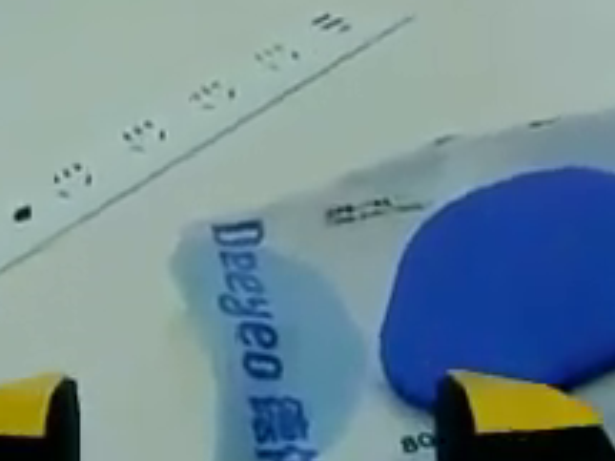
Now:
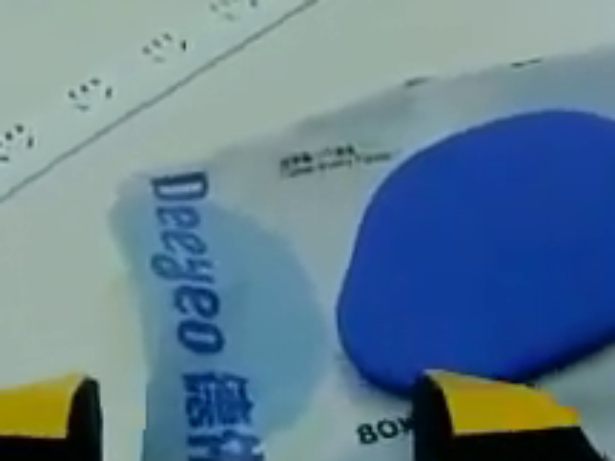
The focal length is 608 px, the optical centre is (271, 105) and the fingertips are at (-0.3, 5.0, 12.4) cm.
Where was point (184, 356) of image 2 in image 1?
[249, 382]
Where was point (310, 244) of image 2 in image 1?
[352, 284]
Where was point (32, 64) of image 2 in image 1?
[76, 102]
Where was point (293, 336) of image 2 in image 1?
[340, 364]
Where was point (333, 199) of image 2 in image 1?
[372, 244]
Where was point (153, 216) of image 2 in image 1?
[216, 259]
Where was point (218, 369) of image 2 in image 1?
[278, 392]
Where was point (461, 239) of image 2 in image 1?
[484, 281]
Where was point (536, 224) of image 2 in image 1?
[549, 268]
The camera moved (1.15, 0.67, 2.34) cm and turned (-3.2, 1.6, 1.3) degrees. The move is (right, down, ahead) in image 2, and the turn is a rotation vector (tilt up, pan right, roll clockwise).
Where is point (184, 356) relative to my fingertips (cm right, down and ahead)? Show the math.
Same point in image 1: (249, 382)
Lens distortion: too large to triangulate
Estimated depth ≈ 13.1 cm
Right of the camera ≈ -2.0 cm
Down from the camera ≈ 5.8 cm
Offset = (right, down, depth) - fingertips = (-2.0, 5.8, 13.1) - (-0.3, 5.0, 12.4) = (-1.7, 0.8, 0.7) cm
Would closing now pinch that exact spot? maybe
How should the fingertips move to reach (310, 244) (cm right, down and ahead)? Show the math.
Same point in image 1: (352, 284)
Lens distortion: too large to triangulate
Estimated depth ≈ 15.8 cm
Right of the camera = (x - centre x) * depth / focal length = (310 - 271) * 15.8 / 608 = 1.0 cm
Down from the camera = (y - centre y) * depth / focal length = (244 - 105) * 15.8 / 608 = 3.6 cm
Offset = (right, down, depth) - fingertips = (1.0, 3.6, 15.8) - (-0.3, 5.0, 12.4) = (1.3, -1.4, 3.4) cm
Would closing now pinch that exact spot? no
